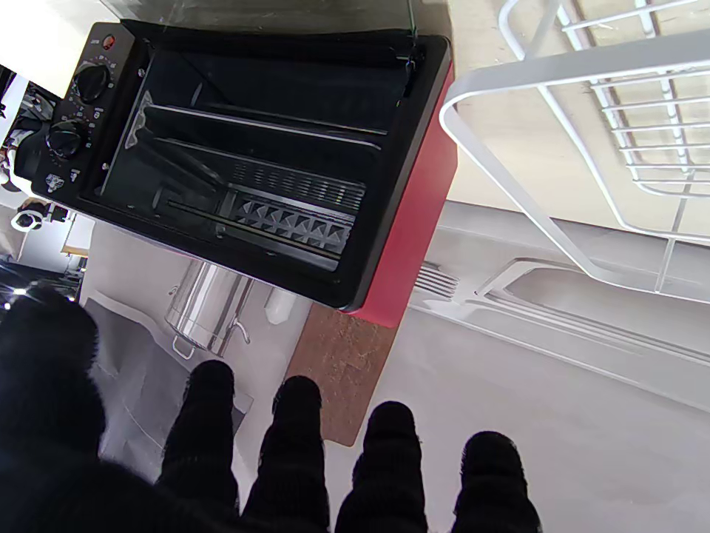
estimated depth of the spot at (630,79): 28.0 centimeters
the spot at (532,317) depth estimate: 52.1 centimeters
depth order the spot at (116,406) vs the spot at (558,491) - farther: The spot at (116,406)
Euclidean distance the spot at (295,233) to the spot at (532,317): 30.6 centimeters
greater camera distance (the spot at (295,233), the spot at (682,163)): The spot at (295,233)
